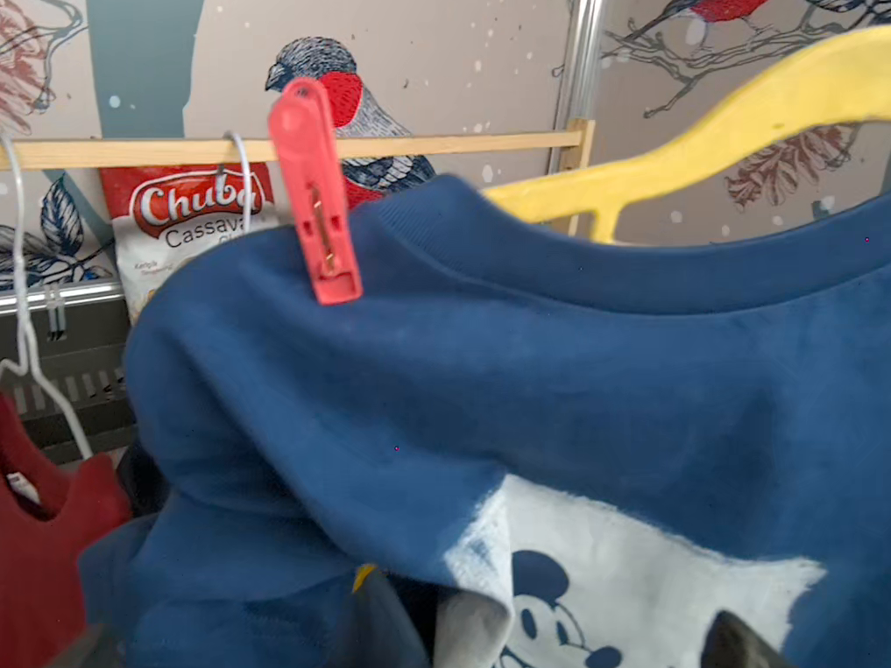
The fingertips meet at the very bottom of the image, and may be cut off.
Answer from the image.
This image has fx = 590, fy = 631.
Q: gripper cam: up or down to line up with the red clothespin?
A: up
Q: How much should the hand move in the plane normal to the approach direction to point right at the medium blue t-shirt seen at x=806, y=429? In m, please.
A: 0.128 right, then 0.028 down
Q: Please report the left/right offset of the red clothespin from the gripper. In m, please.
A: 0.020 left
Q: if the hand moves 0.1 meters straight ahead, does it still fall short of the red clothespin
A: No
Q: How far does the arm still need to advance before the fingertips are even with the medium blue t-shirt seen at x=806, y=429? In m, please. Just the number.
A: 0.088
